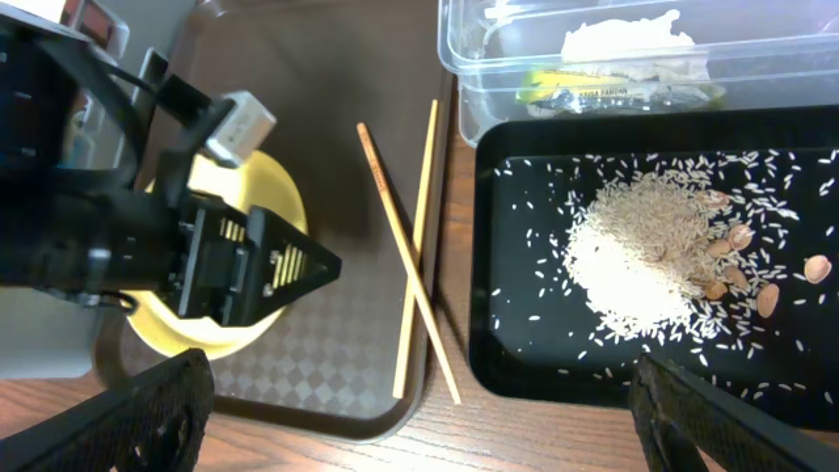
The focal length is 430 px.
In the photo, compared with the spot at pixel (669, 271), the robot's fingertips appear lower.
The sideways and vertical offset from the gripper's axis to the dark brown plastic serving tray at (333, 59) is 8.0cm left and 5.5cm up.
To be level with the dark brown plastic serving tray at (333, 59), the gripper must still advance 36.2cm.
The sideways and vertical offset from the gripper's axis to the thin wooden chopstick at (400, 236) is 1.3cm left and 6.9cm down.
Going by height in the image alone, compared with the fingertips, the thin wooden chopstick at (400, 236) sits higher.
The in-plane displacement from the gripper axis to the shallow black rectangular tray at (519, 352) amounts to 7.2cm right and 12.8cm down.
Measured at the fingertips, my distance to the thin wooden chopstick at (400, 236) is 24.2cm.
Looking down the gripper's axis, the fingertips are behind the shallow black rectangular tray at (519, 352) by 16.6cm.
